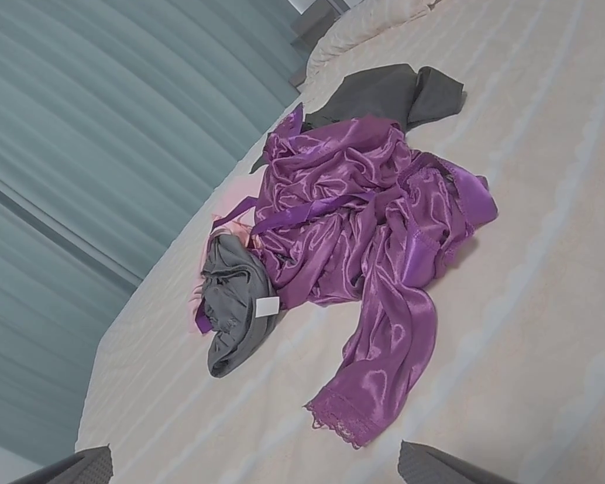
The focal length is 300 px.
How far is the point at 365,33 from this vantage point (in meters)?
0.979

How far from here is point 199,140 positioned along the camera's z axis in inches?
58.02

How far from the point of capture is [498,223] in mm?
233

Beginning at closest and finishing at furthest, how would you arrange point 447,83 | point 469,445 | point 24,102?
point 469,445 < point 447,83 < point 24,102

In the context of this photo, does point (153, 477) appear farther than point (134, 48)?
No

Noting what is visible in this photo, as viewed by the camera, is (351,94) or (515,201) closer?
(515,201)

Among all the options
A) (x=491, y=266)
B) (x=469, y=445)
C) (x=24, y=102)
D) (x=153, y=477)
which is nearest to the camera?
(x=469, y=445)

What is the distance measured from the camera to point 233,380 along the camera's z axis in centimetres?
32.2

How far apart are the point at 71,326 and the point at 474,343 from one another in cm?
181.9

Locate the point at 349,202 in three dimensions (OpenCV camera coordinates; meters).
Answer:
(0.048, -0.041, 0.320)

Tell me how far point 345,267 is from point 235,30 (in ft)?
5.603

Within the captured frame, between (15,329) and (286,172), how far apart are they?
1792mm

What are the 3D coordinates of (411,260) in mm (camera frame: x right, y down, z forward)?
(80, 12, 223)

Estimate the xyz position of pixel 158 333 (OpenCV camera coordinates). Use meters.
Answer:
(-0.321, 0.199, 0.604)

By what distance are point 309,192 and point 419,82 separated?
0.853 ft

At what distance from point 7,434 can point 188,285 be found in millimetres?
1969

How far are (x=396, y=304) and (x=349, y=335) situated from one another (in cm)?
5.7

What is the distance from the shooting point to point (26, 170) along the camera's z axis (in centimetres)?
107.9

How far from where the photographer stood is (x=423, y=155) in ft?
0.806

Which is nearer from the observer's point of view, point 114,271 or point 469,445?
point 469,445

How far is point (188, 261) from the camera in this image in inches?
31.58

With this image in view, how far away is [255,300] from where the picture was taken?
326mm

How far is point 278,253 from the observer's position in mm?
361
